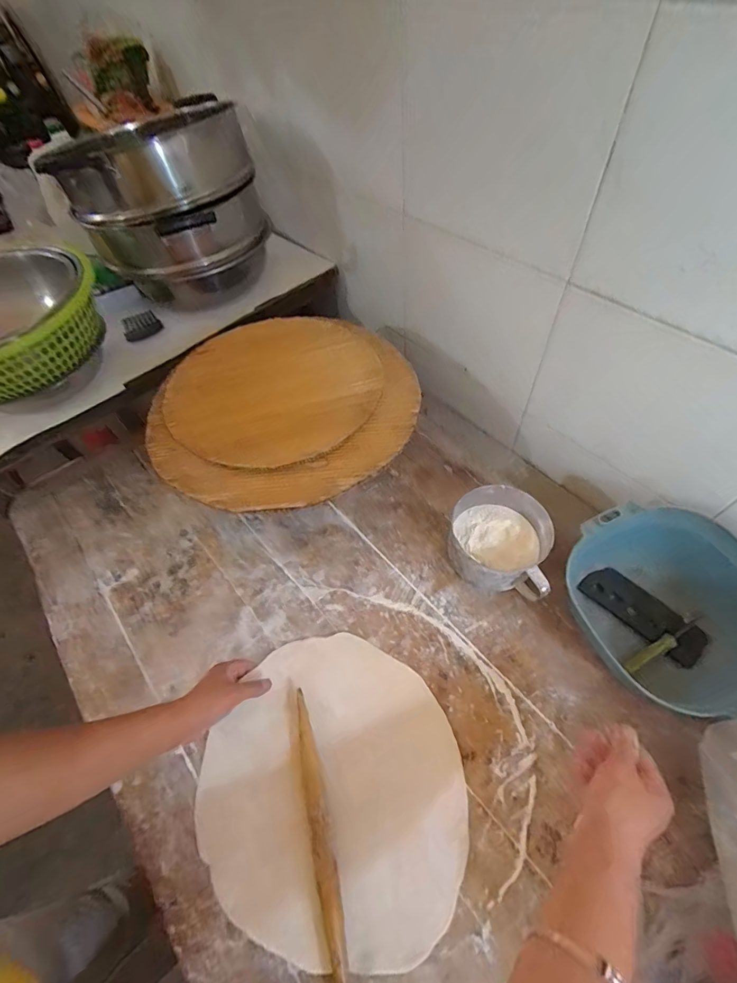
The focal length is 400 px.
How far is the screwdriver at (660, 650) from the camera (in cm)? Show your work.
Edges: (623, 668), (698, 619)
Real span across the view: about 12.6 cm
Span in the image = sqrt((698 - 623)^2 + (668 - 619)^2) = 90 px
Distance from the camera = focal length * real span / span in the image = 400 * 12.6 / 90 = 56.0 cm
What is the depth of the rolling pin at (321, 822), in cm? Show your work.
Edges: (297, 689), (343, 982)
Real span across the view: about 34.9 cm
Span in the image = sqrt((343 - 297)^2 + (982 - 689)^2) = 297 px
Distance from the camera = focal length * real span / span in the image = 400 * 34.9 / 297 = 47.0 cm
